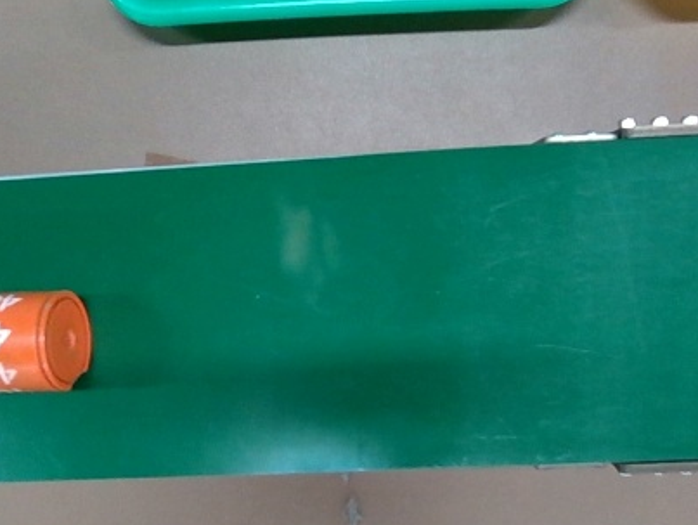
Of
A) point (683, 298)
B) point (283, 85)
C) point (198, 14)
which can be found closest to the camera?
point (683, 298)

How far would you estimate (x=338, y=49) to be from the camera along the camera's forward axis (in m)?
0.374

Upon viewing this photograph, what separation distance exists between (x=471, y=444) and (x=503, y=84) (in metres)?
0.193

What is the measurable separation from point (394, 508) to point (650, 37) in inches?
11.71

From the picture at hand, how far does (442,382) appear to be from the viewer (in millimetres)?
308

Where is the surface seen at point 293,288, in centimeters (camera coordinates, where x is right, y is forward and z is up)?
(-2.6, 31.1, -1.2)

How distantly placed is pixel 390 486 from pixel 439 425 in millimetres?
96

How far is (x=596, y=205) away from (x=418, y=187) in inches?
3.15

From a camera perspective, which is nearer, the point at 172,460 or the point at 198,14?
the point at 172,460

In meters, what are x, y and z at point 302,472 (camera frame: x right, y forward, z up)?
(-0.022, 0.313, -0.100)

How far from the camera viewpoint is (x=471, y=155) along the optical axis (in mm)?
303

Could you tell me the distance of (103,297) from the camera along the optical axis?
12.45 inches

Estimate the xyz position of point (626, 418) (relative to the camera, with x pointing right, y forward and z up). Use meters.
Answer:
(0.129, 0.305, -0.073)

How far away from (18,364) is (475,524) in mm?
264

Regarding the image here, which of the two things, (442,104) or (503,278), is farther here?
(442,104)

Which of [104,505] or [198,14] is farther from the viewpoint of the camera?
[104,505]

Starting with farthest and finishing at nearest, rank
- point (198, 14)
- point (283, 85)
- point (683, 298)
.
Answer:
point (283, 85) > point (198, 14) > point (683, 298)

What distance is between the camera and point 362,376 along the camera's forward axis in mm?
310

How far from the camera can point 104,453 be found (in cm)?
31.9

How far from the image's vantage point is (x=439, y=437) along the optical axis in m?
0.309

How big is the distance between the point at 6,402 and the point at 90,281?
0.245 feet

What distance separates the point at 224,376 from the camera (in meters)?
0.314

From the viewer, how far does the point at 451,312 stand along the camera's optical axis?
0.307 metres
